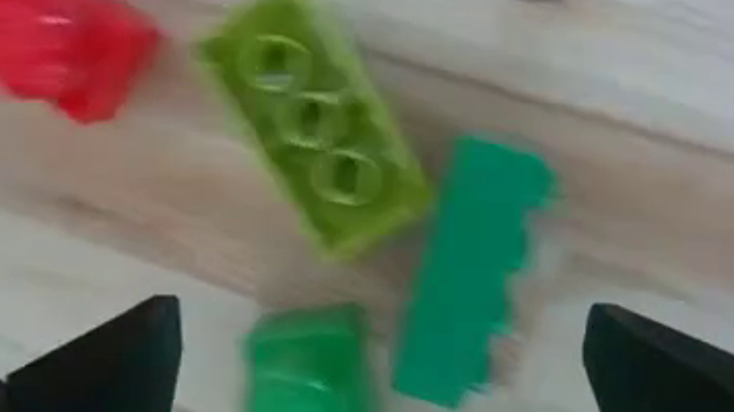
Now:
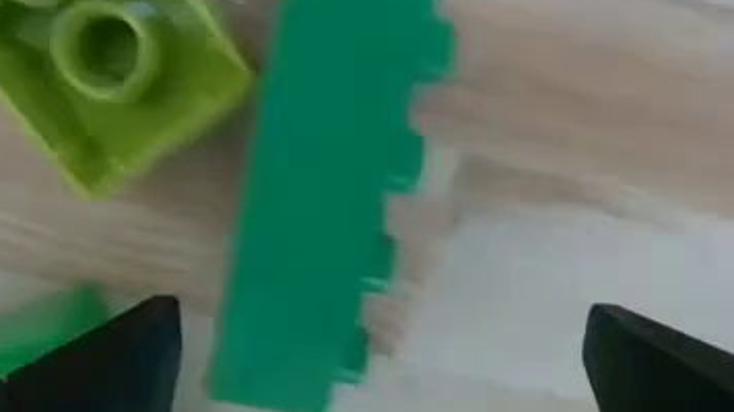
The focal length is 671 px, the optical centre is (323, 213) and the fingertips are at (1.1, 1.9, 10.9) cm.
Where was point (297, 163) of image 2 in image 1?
[454, 250]
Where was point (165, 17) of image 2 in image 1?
[383, 161]
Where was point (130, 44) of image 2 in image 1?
[360, 174]
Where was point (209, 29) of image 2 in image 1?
[408, 170]
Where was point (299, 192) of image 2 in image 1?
[454, 267]
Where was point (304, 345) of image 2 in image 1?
[449, 362]
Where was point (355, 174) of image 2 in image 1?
[488, 258]
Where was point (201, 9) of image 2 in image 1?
[404, 158]
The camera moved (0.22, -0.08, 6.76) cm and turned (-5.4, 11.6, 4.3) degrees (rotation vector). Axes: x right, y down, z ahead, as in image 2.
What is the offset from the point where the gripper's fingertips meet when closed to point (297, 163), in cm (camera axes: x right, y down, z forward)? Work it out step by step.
In image 1: (454, 250)
Lens distortion: small
Corrected for the turn = (454, 250) rotated by (5.4, -11.6, -4.3) degrees = (317, 182)
Disparity in x = 317 - 297 = 20 px
Pixels from centre = 317 - 323 = -6 px
Depth = (focal length · move right - pixels from centre · move ahead) / disparity = (671 · 0.22 - (-6) · 6.76) / 20 = (147.62 - (-40.56)) / 20 = 188.18 / 20 = 9.4 cm
Right of the camera = (x - centre x) · depth / focal length = (297 - 323) · 9.4 / 671 = -0.4 cm
Down from the camera = (y - centre y) · depth / focal length = (163 - 213) · 9.4 / 671 = -0.7 cm
Offset = (right, down, depth) - fingertips = (-0.4, -0.7, 9.4) - (1.1, 1.9, 10.9) = (-1.5, -2.6, -1.5) cm
Between the fingers? no
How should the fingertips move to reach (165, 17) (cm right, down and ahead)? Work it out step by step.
In image 1: (383, 161)
Lens distortion: small
Corrected for the turn = (383, 161) rotated by (5.4, -11.6, -4.3) degrees = (240, 97)
Disparity in y = 97 - 17 = 80 px
Pixels from centre = 97 - 213 = -116 px
Depth = (focal length · move down - pixels from centre · move ahead) / disparity = (671 · (-0.08) - (-116) · 6.76) / 80 = (-53.68 - (-784.16)) / 80 = 730.48 / 80 = 9.1 cm
Right of the camera = (x - centre x) · depth / focal length = (165 - 323) · 9.1 / 671 = -2.1 cm
Down from the camera = (y - centre y) · depth / focal length = (17 - 213) · 9.1 / 671 = -2.7 cm
Offset = (right, down, depth) - fingertips = (-2.1, -2.7, 9.1) - (1.1, 1.9, 10.9) = (-3.2, -4.6, -1.8) cm
Between the fingers? no
